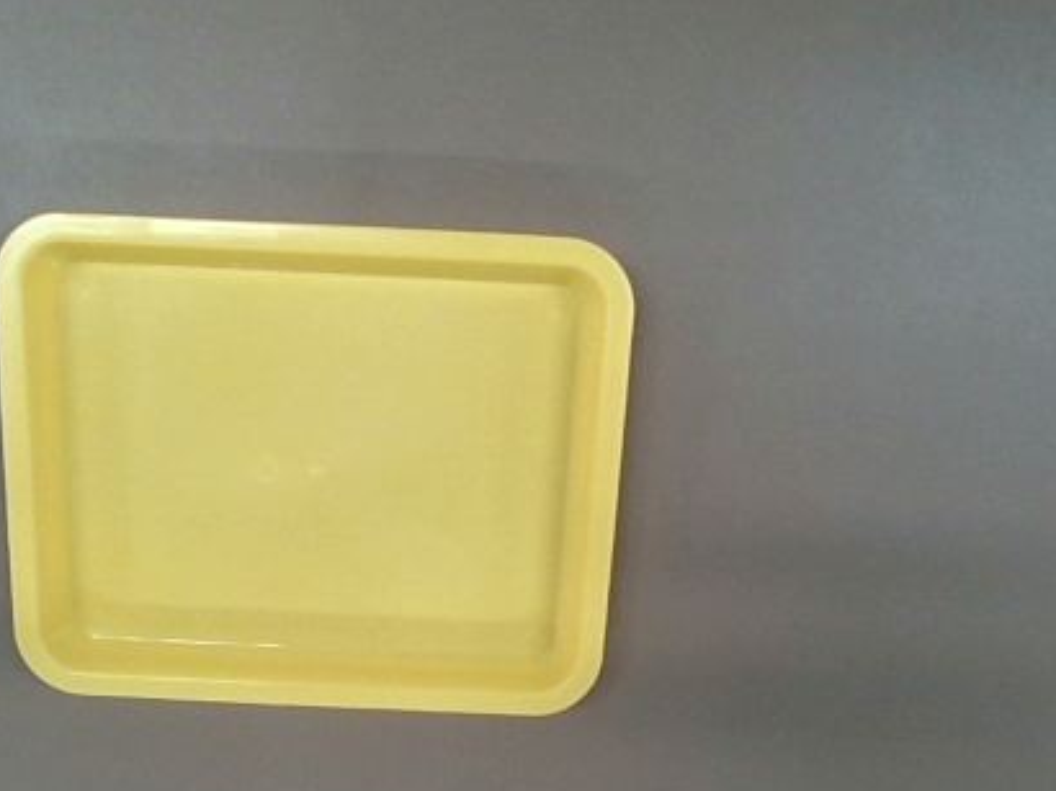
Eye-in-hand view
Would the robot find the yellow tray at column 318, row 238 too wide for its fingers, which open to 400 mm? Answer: No.
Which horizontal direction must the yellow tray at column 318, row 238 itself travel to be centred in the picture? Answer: right
